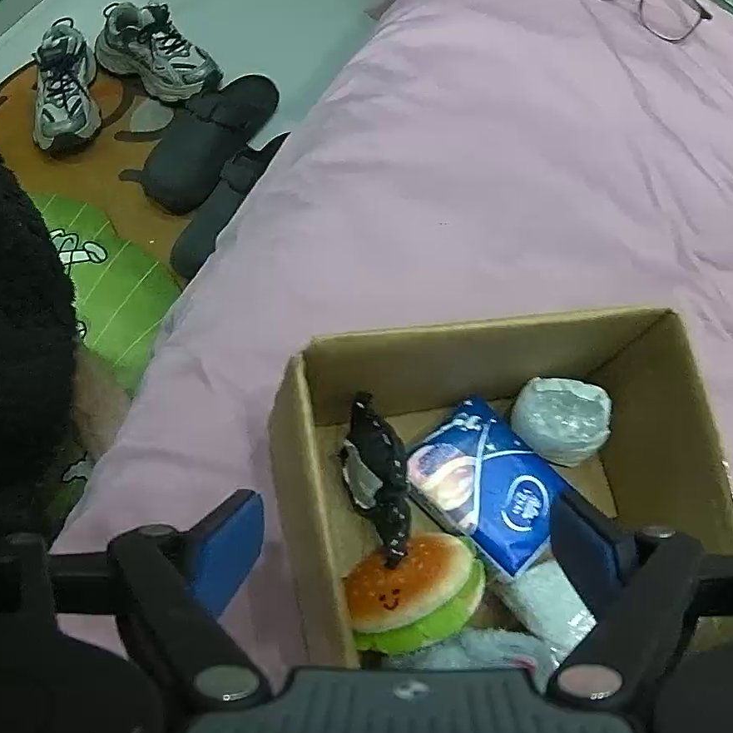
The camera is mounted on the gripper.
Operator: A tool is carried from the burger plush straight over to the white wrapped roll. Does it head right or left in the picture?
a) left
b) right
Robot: b) right
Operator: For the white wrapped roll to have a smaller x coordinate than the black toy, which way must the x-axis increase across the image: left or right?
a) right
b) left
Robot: b) left
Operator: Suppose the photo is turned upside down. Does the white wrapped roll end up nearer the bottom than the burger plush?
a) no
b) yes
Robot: b) yes
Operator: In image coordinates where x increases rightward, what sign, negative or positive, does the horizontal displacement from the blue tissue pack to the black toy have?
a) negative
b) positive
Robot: a) negative
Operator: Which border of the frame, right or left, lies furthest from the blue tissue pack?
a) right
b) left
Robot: b) left
